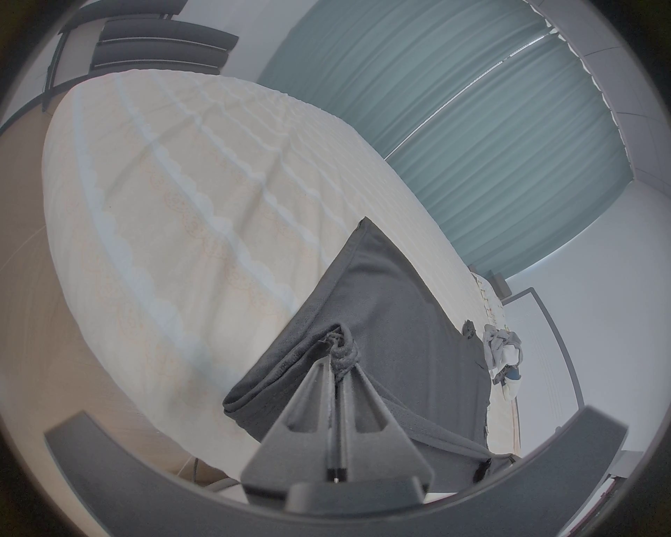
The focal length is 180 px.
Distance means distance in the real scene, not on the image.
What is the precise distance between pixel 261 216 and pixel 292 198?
6.1 cm

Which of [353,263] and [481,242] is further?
[481,242]

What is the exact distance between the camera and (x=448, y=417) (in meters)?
0.196

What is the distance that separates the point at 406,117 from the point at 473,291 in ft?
4.740

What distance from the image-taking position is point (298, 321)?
0.458 feet

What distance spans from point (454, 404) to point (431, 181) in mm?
1672

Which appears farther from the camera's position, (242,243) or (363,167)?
(363,167)

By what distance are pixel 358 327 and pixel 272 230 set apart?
0.128 metres

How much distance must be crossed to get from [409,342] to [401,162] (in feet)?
5.390

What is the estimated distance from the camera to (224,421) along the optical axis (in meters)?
0.077

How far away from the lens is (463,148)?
45.12 inches

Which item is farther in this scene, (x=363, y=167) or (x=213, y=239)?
(x=363, y=167)

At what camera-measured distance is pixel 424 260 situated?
447mm

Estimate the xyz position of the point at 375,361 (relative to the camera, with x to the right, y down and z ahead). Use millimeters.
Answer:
(41, 93, 168)

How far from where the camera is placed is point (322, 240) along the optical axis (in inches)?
8.50

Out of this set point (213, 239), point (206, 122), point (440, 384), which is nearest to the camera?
point (213, 239)

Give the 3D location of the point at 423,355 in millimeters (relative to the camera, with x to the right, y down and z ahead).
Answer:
(127, 124, 230)

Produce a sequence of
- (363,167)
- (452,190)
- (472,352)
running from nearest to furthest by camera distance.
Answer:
(472,352), (363,167), (452,190)

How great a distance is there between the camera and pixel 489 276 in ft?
5.362

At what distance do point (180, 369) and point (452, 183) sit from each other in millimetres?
1865

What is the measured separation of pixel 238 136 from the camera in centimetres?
20.4

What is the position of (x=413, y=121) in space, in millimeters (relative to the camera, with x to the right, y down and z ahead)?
(659, -1234, 1189)

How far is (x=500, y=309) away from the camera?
990 mm
